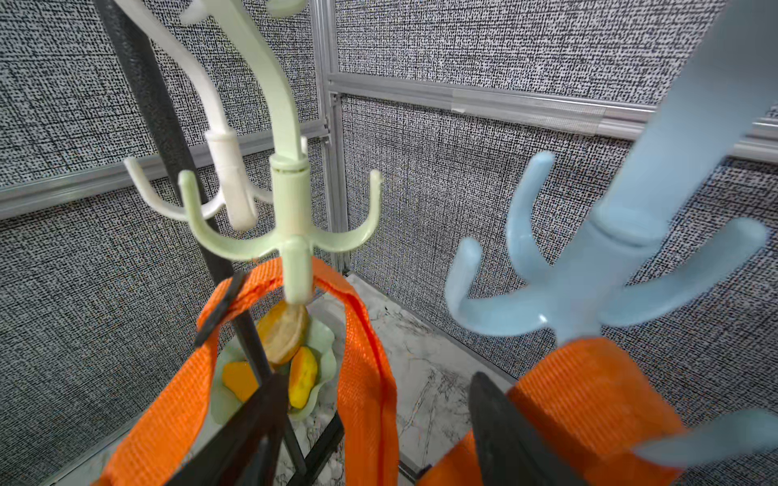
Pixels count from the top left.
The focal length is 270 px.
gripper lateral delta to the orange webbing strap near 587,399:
Right: 2 in.
